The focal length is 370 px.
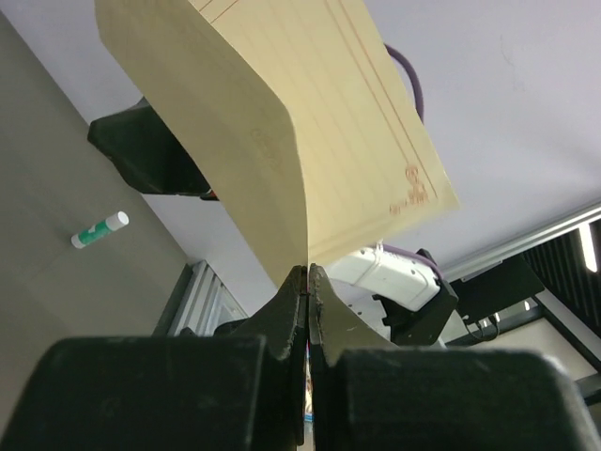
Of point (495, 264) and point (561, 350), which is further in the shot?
point (561, 350)

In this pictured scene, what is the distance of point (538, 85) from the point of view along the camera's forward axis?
690 mm

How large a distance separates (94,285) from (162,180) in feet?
1.071

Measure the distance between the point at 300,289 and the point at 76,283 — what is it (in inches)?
18.62

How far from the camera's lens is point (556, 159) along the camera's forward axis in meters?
0.760

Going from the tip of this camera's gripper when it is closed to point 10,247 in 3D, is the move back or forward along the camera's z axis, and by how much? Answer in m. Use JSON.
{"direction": "forward", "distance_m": 0.264}

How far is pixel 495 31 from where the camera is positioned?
646 millimetres

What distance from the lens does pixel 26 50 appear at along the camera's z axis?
598 mm

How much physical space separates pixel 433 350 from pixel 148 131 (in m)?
0.252

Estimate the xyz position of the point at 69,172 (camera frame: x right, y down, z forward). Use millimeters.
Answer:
(-363, -82, 558)

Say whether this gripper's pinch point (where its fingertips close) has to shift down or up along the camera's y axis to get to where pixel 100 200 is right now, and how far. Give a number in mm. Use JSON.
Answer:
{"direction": "up", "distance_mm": 61}

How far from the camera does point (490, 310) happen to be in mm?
949

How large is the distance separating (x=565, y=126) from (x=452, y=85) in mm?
259

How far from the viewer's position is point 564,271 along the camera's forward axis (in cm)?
370.6

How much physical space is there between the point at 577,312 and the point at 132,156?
466.9 cm

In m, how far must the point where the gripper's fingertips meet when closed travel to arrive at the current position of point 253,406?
0.117

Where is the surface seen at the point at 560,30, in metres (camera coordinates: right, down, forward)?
(0.456, -0.349, 0.649)

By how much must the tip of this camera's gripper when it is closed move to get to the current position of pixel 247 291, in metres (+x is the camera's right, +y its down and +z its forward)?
(-0.142, 0.140, 0.744)

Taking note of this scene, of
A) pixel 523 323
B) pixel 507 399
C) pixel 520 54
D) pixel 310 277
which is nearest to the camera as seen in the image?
pixel 507 399

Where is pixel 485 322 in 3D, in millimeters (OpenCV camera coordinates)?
(504, 271, 1022)

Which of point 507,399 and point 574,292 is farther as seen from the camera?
point 574,292

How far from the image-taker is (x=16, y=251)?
417 mm

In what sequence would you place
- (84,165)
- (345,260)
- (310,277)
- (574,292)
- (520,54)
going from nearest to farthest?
1. (310,277)
2. (345,260)
3. (84,165)
4. (520,54)
5. (574,292)

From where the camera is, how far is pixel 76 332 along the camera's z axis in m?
0.444

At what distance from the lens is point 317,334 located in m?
0.079

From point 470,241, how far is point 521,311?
13.492 ft

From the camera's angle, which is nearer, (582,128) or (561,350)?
(582,128)
